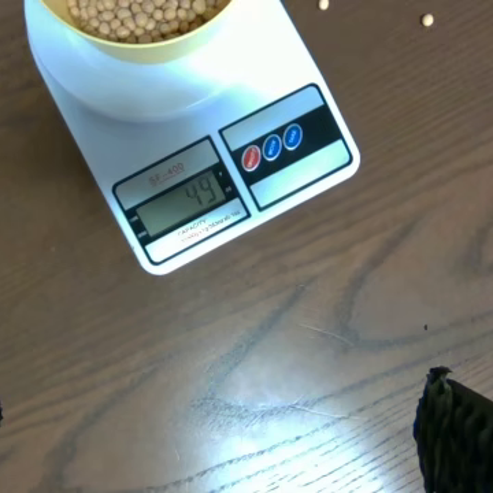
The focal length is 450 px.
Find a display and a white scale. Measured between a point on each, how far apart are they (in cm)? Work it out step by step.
Display: pixel (197, 196), depth ≈ 27.0 cm
White scale: pixel (203, 170), depth ≈ 26.9 cm
Offset across the image ≈ 1.6 cm
Depth offset = 27.0 − 26.9 = 0.1 cm
Straight-line distance = √(offset across the image² + depth offset²) = √(1.6² + 0.1²) = 1.6 cm
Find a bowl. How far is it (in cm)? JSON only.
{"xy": [160, 52], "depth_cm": 22.5}
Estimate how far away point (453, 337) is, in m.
0.28
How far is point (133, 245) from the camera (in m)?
0.27
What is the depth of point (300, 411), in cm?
28.0
